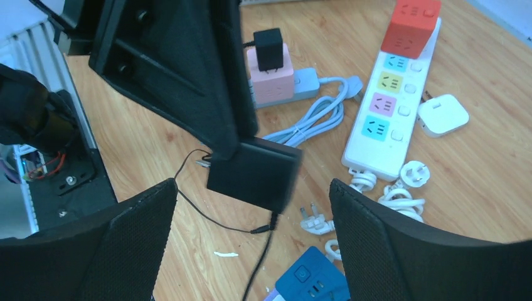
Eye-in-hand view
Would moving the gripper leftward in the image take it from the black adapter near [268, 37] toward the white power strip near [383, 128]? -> no
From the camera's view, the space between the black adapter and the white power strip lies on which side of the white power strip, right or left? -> left
